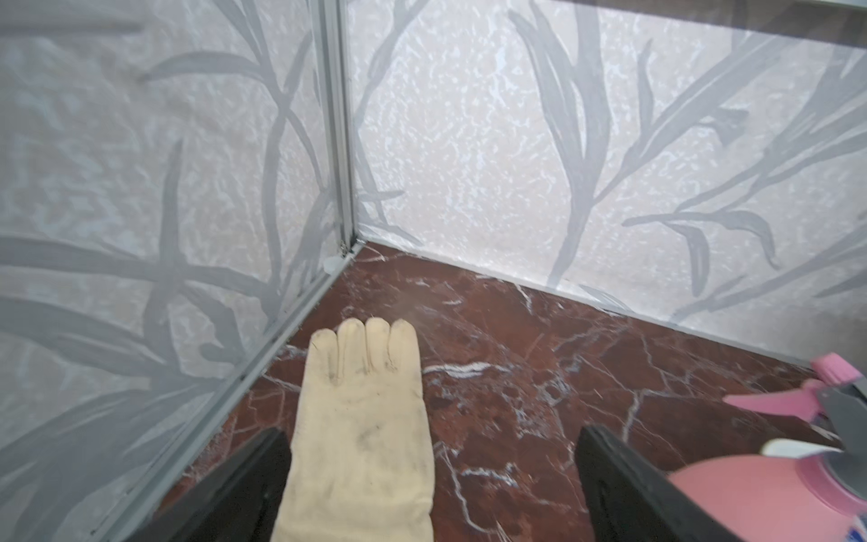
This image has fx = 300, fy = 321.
A shout from the camera bounces off each object. Which of the cream glove @ 362,412 or the pink spray bottle @ 773,497 sends its echo back quicker? Answer: The pink spray bottle.
To keep clear of the pink spray bottle @ 773,497, should the operator jog the gripper to the left or right, as seen in the camera image? Answer: Left.
If a depth image from this camera shows near things brighter, would the cream glove @ 362,412 appear brighter than the pink spray bottle @ 773,497? Answer: No.
From the camera's view, to catch the pink spray bottle @ 773,497 before it topples sideways into the cream glove @ 362,412, put the support on its left or right side? Answer: Left.
